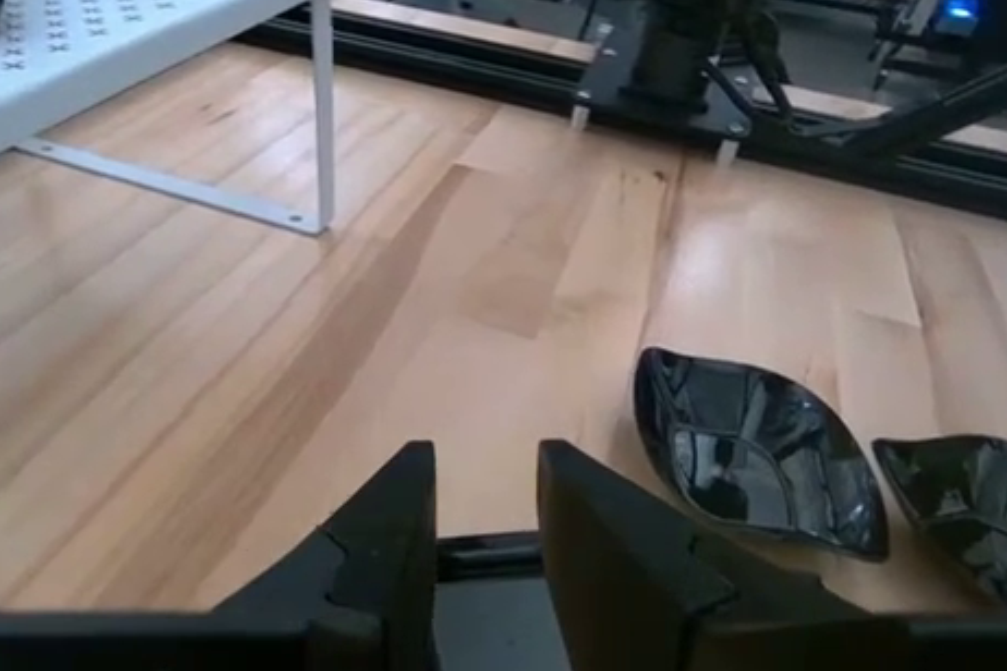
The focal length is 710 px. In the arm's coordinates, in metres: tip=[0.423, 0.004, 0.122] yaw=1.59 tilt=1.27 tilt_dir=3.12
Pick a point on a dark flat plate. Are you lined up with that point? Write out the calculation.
Dark flat plate: pixel (484, 608)
Spot straight below the gripper: below the picture
Gap right in the picture ~ 0.021 m
Gap up in the picture ~ 0.052 m
Picture right, in the arm's axes = (cos(yaw), sin(yaw)) = (cos(1.59), sin(1.59)) = (-0.019, 1.000)
Picture up, in the arm's axes = (-sin(yaw), cos(yaw)) = (-1.000, -0.019)
Move = gap right * picture right + gap up * picture up = 0.021 * (-0.019, 1.000) + 0.052 * (-1.000, -0.019) = (-0.052, 0.020) m
Goal = tip + move = (0.423, 0.004) + (-0.052, 0.020) = (0.371, 0.024) m
Distance to move = sqrt((-0.052)**2 + 0.020**2) = 0.056 m
Lined up (within 0.02 m)? 0.056 >= 0.02, so no
